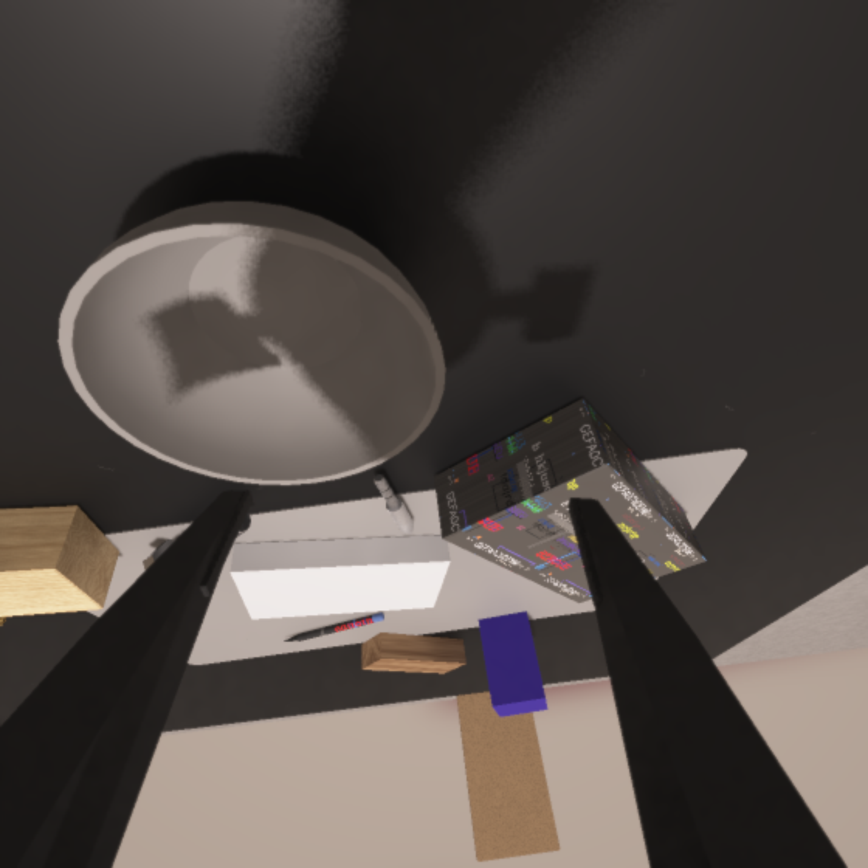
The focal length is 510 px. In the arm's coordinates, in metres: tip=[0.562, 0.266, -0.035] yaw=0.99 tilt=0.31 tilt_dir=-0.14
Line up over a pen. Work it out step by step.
Pen: pixel (337, 626)
Spot straight below the gripper: (397, 365)
Offset right in the picture ~ -0.074 m
Offset up in the picture ~ -0.336 m
Picture right, in the arm's axes = (cos(yaw), sin(yaw)) = (cos(0.99), sin(0.99)) = (0.549, 0.836)
Picture up, in the arm's axes = (-sin(yaw), cos(yaw)) = (-0.836, 0.549)
Move = offset right * picture right + offset up * picture up = -0.074 * (0.549, 0.836) + (-0.336) * (-0.836, 0.549) = (0.240, -0.246) m
Target = tip + move = (0.562, 0.266) + (0.240, -0.246) = (0.802, 0.020) m
Length of the move = sqrt(0.240**2 + (-0.246)**2) = 0.344 m
Already lined up (within 0.02 m)? 0.344 >= 0.02, so no
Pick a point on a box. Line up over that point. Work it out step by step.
Box: pixel (535, 489)
Spot straight below the gripper: (397, 365)
Offset right in the picture ~ 0.060 m
Offset up in the picture ~ -0.071 m
Picture right, in the arm's axes = (cos(yaw), sin(yaw)) = (cos(0.99), sin(0.99)) = (0.549, 0.836)
Picture up, in the arm's axes = (-sin(yaw), cos(yaw)) = (-0.836, 0.549)
Move = offset right * picture right + offset up * picture up = 0.060 * (0.549, 0.836) + (-0.071) * (-0.836, 0.549) = (0.092, 0.011) m
Target = tip + move = (0.562, 0.266) + (0.092, 0.011) = (0.654, 0.277) m
Length of the move = sqrt(0.092**2 + 0.011**2) = 0.093 m
Already lined up (within 0.02 m)? 0.093 >= 0.02, so no
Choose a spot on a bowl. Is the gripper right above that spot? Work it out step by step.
Bowl: pixel (253, 344)
Spot straight below the gripper: (397, 365)
Offset right in the picture ~ -0.053 m
Offset up in the picture ~ 0.002 m
Picture right, in the arm's axes = (cos(yaw), sin(yaw)) = (cos(0.99), sin(0.99)) = (0.549, 0.836)
Picture up, in the arm's axes = (-sin(yaw), cos(yaw)) = (-0.836, 0.549)
Move = offset right * picture right + offset up * picture up = -0.053 * (0.549, 0.836) + 0.002 * (-0.836, 0.549) = (-0.031, -0.043) m
Target = tip + move = (0.562, 0.266) + (-0.031, -0.043) = (0.531, 0.223) m
Length of the move = sqrt((-0.031)**2 + (-0.043)**2) = 0.053 m
Lined up (within 0.02 m)? 0.053 >= 0.02, so no
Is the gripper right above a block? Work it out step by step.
Block: pixel (512, 665)
Spot straight below the gripper: (397, 365)
Offset right in the picture ~ 0.082 m
Offset up in the picture ~ -0.368 m
Picture right, in the arm's axes = (cos(yaw), sin(yaw)) = (cos(0.99), sin(0.99)) = (0.549, 0.836)
Picture up, in the arm's axes = (-sin(yaw), cos(yaw)) = (-0.836, 0.549)
Move = offset right * picture right + offset up * picture up = 0.082 * (0.549, 0.836) + (-0.368) * (-0.836, 0.549) = (0.353, -0.133) m
Target = tip + move = (0.562, 0.266) + (0.353, -0.133) = (0.915, 0.133) m
Length of the move = sqrt(0.353**2 + (-0.133)**2) = 0.377 m
Lined up (within 0.02 m)? 0.377 >= 0.02, so no
